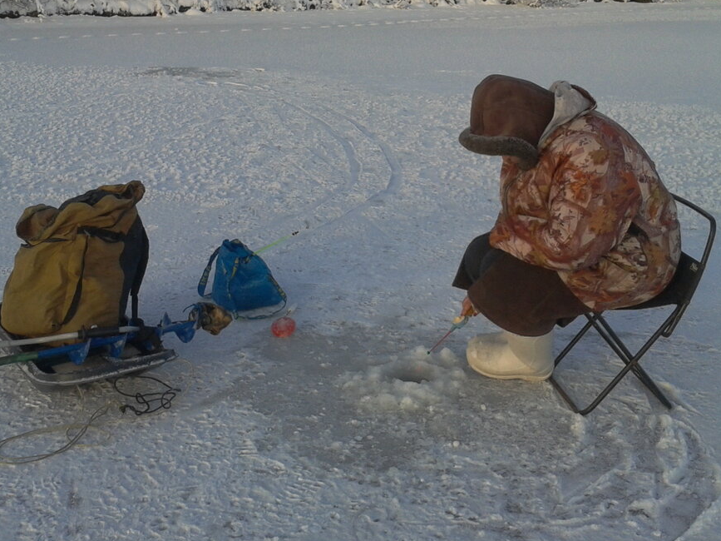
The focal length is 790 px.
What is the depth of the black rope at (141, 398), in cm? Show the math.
Opposite edges: (111, 381), (180, 390)
Physical span ~ 25.2 cm
Span in the image = sqrt((180 - 111)**2 + (390 - 381)**2) = 70 px
Distance = focal length * physical span / span in the image = 790 * 25.2 / 70 = 284.4 cm
